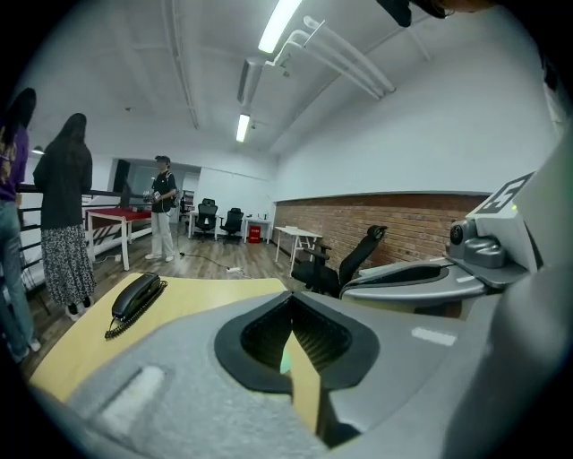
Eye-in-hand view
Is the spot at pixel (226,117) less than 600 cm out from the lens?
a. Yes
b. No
a
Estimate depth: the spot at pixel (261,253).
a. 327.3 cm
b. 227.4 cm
a
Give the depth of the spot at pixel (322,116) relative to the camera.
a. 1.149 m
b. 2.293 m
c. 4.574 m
b
